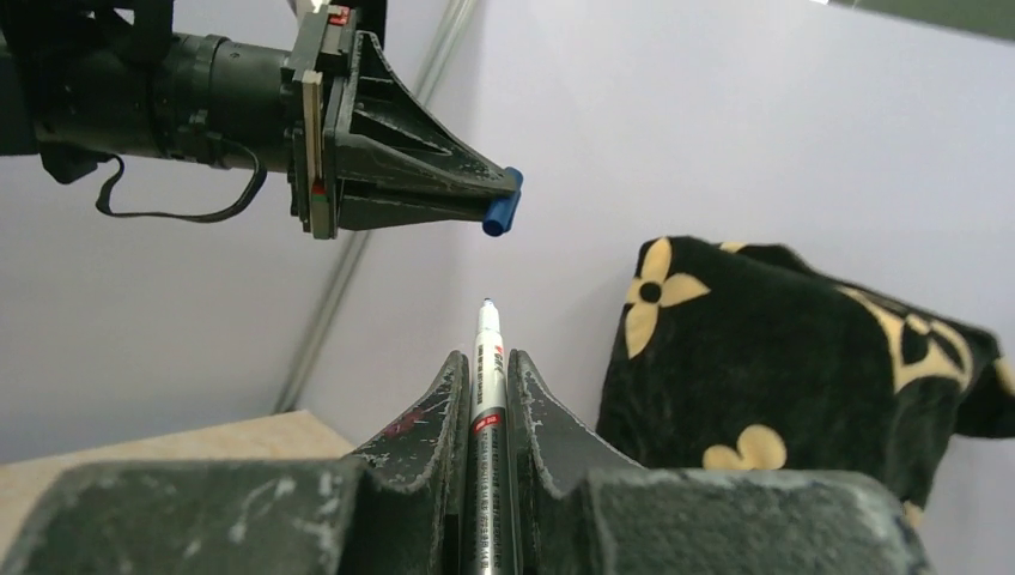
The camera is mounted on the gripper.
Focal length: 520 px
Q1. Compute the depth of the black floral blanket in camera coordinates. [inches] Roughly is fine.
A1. approximately 22 inches

